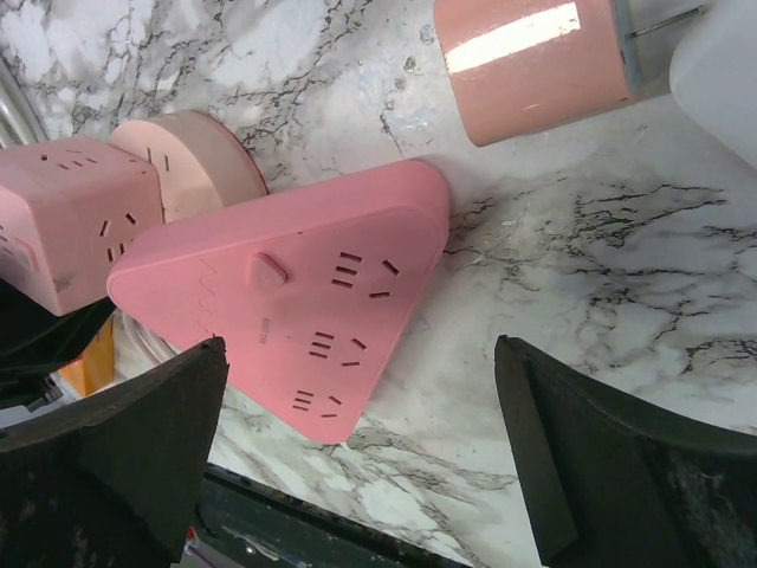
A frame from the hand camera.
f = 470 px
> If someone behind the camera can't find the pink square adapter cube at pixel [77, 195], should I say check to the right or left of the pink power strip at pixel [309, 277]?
left
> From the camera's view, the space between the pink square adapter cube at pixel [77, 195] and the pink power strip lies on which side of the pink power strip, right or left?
left
